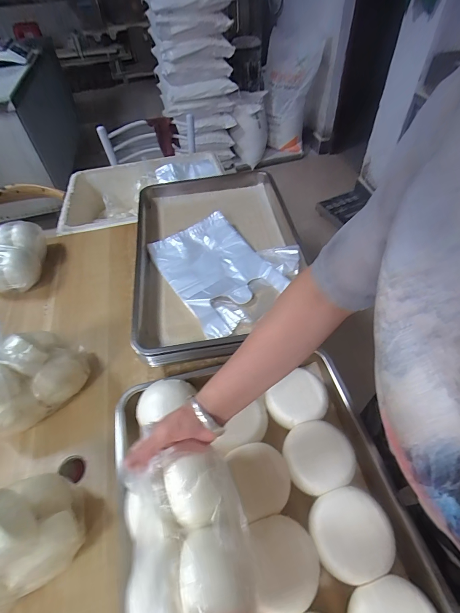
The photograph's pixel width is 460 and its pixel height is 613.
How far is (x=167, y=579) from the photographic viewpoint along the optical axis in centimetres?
29.7

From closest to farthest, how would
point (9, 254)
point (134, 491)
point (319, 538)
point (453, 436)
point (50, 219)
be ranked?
point (453, 436) < point (134, 491) < point (319, 538) < point (9, 254) < point (50, 219)

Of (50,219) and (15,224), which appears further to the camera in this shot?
(50,219)

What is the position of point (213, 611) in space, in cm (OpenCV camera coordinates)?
(-1.5, 26.7, 27.5)

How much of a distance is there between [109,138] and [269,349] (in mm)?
1208

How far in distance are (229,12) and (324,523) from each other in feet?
8.15

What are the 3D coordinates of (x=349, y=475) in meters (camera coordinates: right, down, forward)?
(0.171, 0.243, 0.452)

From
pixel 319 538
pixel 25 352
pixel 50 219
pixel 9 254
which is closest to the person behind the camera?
pixel 319 538

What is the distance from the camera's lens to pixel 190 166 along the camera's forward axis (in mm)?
1231

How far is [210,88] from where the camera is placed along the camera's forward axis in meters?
2.05

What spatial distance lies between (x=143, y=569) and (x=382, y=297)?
334 mm

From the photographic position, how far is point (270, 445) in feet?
1.62

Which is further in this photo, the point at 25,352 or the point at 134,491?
the point at 25,352

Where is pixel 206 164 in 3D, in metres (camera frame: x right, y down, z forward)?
(-0.095, -0.564, 1.253)

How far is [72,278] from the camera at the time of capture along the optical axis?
850 mm

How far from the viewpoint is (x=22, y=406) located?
1.770ft

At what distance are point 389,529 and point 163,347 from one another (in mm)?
435

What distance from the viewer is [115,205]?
1.29m

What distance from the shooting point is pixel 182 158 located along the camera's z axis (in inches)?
52.27

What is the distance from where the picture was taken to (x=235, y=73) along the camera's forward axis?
6.750ft

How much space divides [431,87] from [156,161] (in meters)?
1.31

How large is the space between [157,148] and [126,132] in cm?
13.5
